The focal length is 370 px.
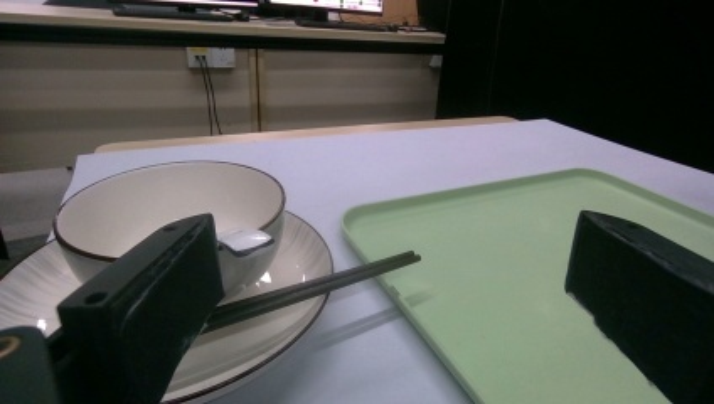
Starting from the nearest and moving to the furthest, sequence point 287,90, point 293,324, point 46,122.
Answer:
1. point 293,324
2. point 46,122
3. point 287,90

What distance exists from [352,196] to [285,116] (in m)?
1.41

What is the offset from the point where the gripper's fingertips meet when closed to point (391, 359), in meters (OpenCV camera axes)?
(0.010, 0.084, 0.098)

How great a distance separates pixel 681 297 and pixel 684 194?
54.7 centimetres

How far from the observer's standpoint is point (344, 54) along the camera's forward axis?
1702mm

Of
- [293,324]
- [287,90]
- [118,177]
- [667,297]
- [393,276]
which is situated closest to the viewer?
[667,297]

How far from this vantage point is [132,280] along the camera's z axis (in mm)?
61

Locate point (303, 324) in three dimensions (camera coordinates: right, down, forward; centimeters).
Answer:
(-2.8, 6.4, 19.1)

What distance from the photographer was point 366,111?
1891mm

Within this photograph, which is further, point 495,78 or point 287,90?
point 287,90

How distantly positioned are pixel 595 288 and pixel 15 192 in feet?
5.73

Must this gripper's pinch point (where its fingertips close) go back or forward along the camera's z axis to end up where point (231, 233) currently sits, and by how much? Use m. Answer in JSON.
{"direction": "forward", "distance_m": 0.051}

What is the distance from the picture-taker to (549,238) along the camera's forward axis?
0.34m

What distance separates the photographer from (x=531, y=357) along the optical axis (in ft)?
0.71

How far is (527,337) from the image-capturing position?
23.0 cm

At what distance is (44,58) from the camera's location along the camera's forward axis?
1.19 m

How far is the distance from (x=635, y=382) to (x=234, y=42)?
153.5 centimetres

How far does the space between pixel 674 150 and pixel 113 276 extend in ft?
3.80

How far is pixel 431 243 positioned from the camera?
315 millimetres

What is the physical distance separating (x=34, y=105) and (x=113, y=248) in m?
1.42

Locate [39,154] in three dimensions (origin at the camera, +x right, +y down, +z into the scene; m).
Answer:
(-1.129, -0.172, 1.288)

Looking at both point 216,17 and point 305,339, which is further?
point 216,17

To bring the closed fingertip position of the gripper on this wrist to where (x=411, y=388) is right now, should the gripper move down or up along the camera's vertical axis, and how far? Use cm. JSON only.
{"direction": "down", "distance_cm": 9.3}

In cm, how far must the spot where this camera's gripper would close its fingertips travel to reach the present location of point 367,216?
23.1

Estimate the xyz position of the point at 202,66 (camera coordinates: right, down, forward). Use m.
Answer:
(-0.596, -0.525, 1.404)

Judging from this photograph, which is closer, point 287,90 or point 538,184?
point 538,184

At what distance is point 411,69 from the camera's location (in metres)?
1.92
